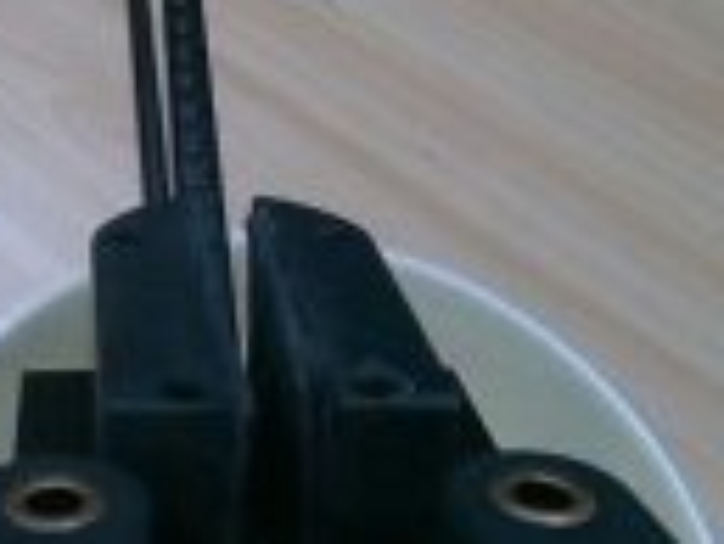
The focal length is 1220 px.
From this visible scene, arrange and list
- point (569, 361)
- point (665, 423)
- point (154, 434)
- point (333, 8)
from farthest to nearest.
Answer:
point (333, 8) > point (665, 423) > point (569, 361) > point (154, 434)

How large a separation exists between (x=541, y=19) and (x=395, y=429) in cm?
30.5

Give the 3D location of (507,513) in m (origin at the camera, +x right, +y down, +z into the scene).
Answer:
(0.008, 0.013, 0.071)

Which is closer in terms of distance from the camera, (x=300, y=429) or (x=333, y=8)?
(x=300, y=429)

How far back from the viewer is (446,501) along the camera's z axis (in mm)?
72

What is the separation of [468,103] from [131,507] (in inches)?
11.01

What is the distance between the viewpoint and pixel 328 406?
3.01 inches

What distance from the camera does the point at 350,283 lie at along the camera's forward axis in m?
0.09

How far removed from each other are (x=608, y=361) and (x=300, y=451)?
0.744ft

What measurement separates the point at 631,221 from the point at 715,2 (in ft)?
0.32

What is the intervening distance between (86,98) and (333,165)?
6.6 centimetres

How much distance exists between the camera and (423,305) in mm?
212

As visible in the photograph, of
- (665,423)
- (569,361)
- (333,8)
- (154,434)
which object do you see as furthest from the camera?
(333,8)

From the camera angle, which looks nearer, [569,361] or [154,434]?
[154,434]

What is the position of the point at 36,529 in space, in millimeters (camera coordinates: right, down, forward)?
(-18, 14, 65)

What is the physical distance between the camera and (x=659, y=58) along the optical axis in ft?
1.19

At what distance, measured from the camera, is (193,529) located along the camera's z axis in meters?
0.08

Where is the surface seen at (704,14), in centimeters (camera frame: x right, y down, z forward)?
(9.8, -7.6, 38.0)

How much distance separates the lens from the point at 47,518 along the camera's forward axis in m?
0.07

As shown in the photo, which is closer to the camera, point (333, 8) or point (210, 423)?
point (210, 423)

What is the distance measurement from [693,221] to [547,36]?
7.0 cm

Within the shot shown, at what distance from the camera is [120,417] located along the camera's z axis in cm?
7.5

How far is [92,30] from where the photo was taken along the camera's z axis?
0.33 meters
